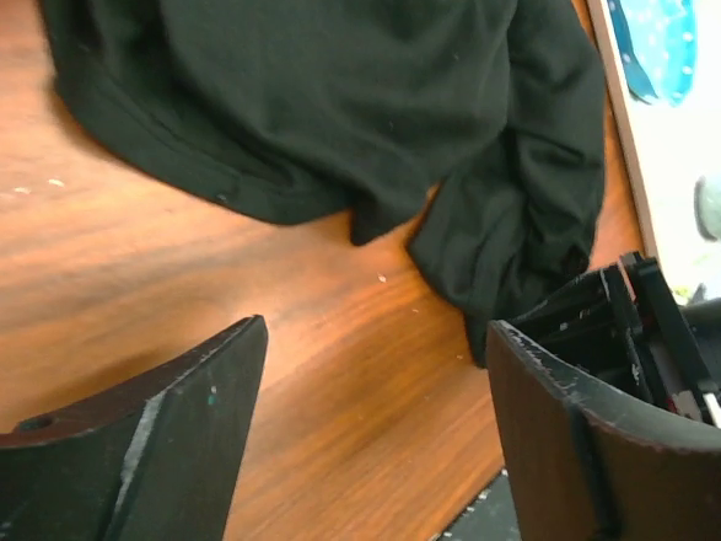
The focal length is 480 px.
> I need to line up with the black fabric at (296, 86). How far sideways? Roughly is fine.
4 cm left.
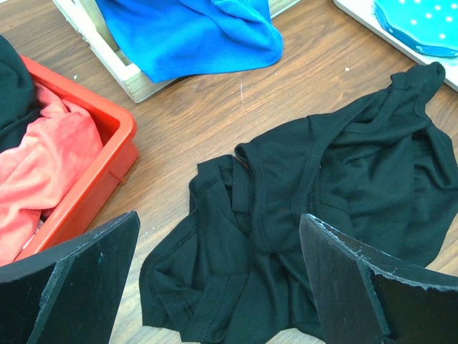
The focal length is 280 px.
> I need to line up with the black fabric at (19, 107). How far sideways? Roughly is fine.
22 cm left.
